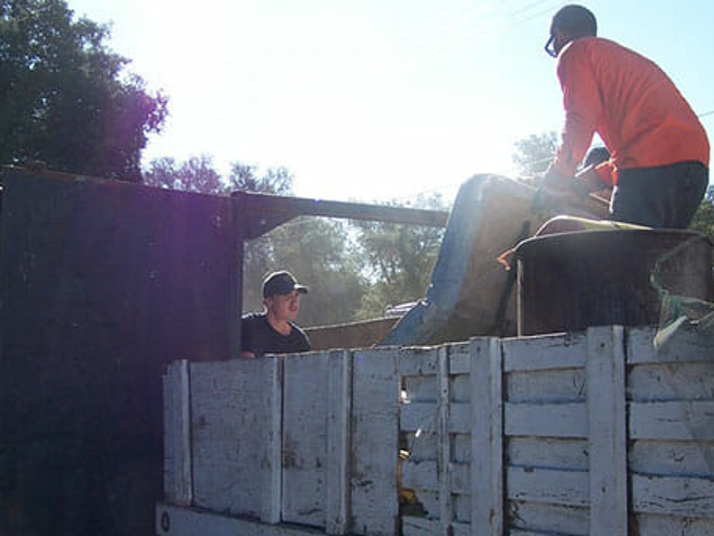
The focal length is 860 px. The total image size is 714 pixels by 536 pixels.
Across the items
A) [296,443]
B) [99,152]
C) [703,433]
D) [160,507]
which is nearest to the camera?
[703,433]

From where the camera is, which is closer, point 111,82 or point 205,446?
point 205,446

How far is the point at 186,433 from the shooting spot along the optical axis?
13.2 feet

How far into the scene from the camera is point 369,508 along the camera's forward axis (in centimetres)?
305

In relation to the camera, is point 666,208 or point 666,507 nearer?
point 666,507

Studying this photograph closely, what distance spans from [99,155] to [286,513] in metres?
22.3

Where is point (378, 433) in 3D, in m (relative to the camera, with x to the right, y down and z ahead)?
(0.08, 0.59, 3.05)

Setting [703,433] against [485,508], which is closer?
[703,433]

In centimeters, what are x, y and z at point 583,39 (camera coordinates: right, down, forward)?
(101, -102, 385)

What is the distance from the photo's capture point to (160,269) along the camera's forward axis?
177 inches

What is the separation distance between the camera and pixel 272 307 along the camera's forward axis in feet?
18.5

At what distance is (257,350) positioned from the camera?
545 cm

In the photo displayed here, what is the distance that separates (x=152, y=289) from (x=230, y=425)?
3.38ft

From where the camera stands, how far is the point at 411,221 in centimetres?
566

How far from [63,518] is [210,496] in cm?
72

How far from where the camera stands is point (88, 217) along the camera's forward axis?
4.28 meters

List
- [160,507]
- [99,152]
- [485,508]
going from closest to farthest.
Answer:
1. [485,508]
2. [160,507]
3. [99,152]

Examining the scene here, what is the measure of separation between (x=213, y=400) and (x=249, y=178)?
40.0m

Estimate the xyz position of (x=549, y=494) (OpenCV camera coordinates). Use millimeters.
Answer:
(549, 647, 2457)

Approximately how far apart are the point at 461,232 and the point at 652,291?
4.16ft

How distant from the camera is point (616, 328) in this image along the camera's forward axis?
7.64 feet

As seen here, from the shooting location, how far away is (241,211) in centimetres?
484

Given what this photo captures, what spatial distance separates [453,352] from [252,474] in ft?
4.07
